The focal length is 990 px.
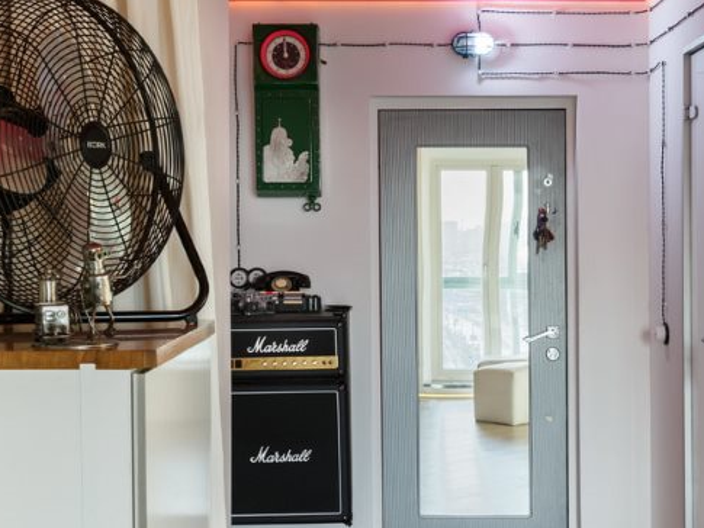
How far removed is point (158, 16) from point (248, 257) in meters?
2.33

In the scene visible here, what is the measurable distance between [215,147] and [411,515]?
7.80 ft

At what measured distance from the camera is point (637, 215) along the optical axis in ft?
13.8

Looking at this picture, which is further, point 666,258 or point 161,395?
point 666,258

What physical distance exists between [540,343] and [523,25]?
1393mm

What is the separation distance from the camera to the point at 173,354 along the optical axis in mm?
1530

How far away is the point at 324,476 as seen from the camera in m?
4.00

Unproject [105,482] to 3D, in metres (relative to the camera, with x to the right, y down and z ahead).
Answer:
(-0.34, 0.30, 1.39)

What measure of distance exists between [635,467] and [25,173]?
10.8 ft

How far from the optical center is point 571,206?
4314 millimetres

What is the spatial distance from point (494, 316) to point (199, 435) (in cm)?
272

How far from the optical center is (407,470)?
4.39 meters

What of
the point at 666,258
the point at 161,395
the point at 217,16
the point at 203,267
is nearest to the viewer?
the point at 161,395

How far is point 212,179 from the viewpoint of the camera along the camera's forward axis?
2.53 metres

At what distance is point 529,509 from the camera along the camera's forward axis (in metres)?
4.39

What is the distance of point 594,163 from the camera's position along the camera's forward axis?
420 centimetres

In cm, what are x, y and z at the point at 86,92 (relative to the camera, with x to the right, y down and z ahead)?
(-44, -29, 166)

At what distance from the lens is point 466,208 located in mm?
4387

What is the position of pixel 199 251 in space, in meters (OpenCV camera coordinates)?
(-0.31, -0.03, 2.05)

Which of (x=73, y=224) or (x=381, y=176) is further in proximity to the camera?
(x=381, y=176)

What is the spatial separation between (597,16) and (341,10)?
109cm

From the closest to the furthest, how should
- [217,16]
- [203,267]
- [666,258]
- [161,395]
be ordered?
[161,395], [203,267], [217,16], [666,258]

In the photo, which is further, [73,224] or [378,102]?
[378,102]
